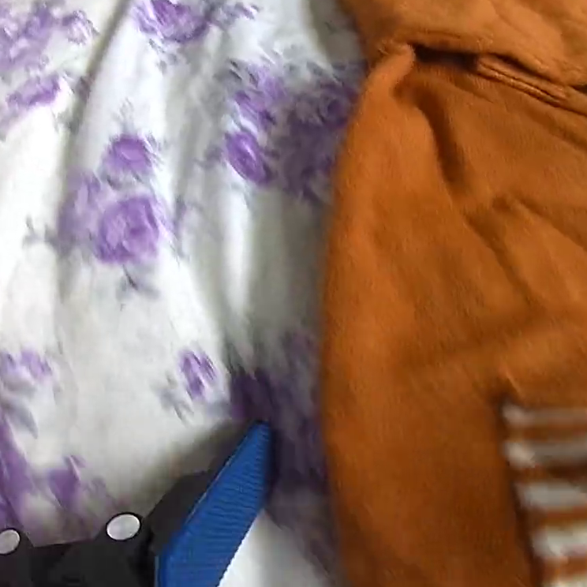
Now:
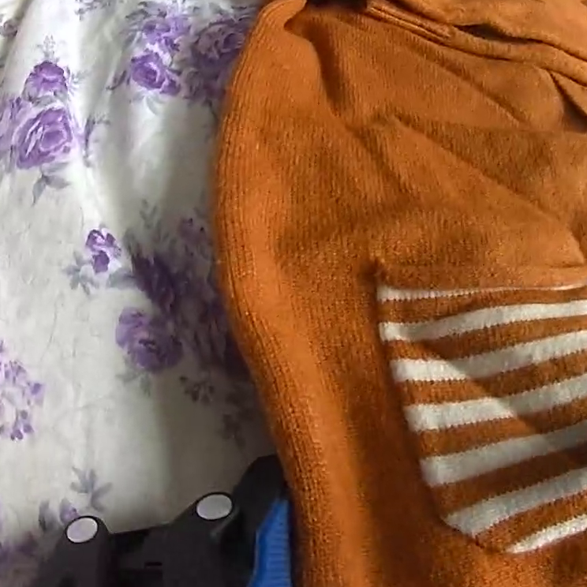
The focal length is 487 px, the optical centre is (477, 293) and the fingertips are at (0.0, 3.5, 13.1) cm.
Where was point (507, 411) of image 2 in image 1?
out of view
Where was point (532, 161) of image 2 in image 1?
out of view
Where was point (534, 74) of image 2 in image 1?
out of view
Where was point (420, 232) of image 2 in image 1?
[548, 345]
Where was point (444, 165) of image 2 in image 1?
[571, 261]
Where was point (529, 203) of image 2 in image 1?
out of view
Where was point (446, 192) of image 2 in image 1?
[573, 295]
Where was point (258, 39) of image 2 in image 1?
[365, 112]
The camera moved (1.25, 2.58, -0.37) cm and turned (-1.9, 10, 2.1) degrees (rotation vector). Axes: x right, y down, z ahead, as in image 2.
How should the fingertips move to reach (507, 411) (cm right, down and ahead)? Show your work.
In image 1: out of view, so can't triangulate
Depth ≈ 11.3 cm
Right of the camera = (x - centre x) × depth / focal length = (507 - 477) × 11.3 / 487 = 0.7 cm
Down from the camera = (y - centre y) × depth / focal length = (411 - 293) × 11.3 / 487 = 2.7 cm
Offset = (right, down, depth) - fingertips = (0.7, 2.7, 11.3) - (0.0, 3.5, 13.1) = (0.7, -0.8, -1.8) cm
Between the fingers? maybe
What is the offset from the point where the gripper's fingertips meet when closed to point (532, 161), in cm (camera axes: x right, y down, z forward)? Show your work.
In image 1: out of view, so can't triangulate
Depth ≈ 16.9 cm
Right of the camera ≈ 2.0 cm
Down from the camera ≈ -4.7 cm
Offset = (right, down, depth) - fingertips = (2.0, -4.7, 16.9) - (0.0, 3.5, 13.1) = (2.0, -8.2, 3.8) cm
Between the fingers? no
